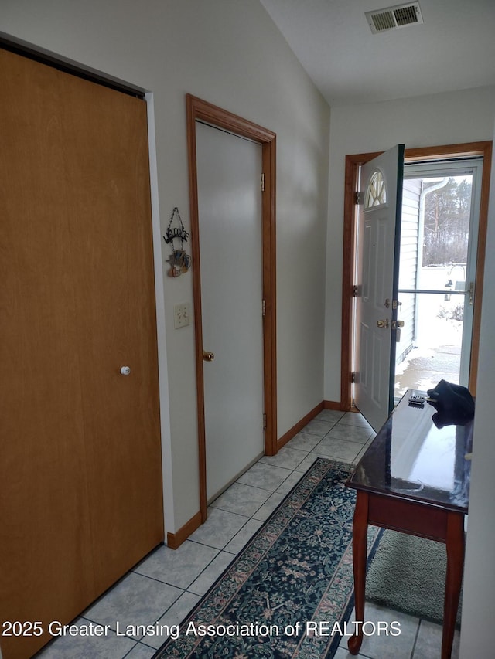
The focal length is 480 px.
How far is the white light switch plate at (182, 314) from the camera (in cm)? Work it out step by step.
Edges: (182, 304), (182, 328)
Actual size: about 11.4 cm
Size in the image = 328 - 304 = 24 px
Depth = focal length * actual size / size in the image = 480 * 11.4 / 24 = 228.0 cm
